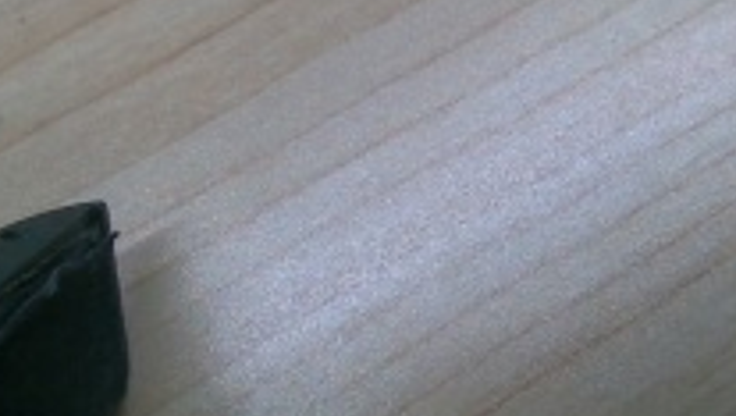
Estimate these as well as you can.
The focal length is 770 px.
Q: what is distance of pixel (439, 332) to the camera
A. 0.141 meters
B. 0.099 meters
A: B. 0.099 meters
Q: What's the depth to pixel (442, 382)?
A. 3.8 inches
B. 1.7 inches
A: A. 3.8 inches
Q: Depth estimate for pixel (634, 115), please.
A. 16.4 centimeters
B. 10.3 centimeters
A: B. 10.3 centimeters
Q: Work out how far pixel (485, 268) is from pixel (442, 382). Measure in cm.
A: 1.5 centimeters
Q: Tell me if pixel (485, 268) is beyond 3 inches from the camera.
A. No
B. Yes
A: B. Yes
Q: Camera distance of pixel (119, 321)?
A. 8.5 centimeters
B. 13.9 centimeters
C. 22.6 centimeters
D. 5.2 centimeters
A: A. 8.5 centimeters
